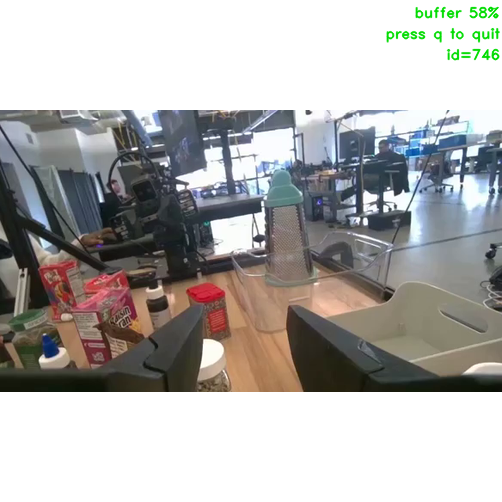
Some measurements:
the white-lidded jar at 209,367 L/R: left
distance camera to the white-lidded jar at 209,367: 0.228 m
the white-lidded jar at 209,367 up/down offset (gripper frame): down 0.102 m
